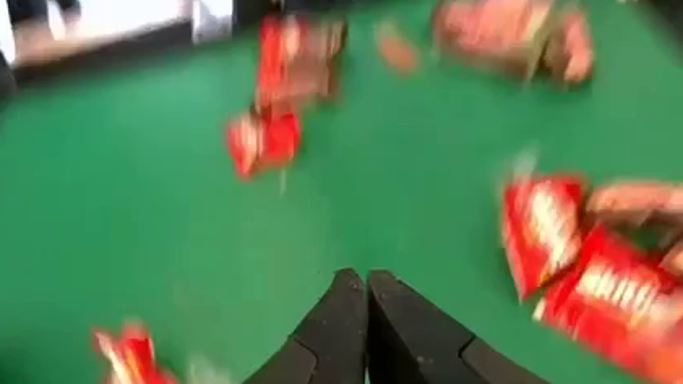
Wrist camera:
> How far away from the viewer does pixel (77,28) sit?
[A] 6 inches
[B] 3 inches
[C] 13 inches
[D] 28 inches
D
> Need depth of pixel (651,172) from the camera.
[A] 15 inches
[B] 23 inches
A
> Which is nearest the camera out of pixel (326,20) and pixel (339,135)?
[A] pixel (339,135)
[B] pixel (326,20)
A
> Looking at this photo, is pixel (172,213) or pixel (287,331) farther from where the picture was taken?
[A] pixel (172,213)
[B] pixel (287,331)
A
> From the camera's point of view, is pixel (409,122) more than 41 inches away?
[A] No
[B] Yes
A
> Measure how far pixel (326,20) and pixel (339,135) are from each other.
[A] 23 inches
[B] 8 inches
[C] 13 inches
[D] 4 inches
B
